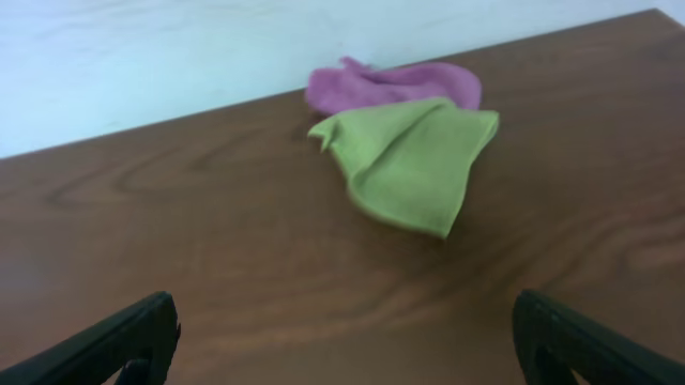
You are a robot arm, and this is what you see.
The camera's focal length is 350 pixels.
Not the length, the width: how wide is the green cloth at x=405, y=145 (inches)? The green cloth at x=405, y=145: about 4.9 in.
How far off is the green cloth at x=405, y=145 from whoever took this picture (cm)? The camera is 36.1 cm from the green cloth at x=405, y=145.
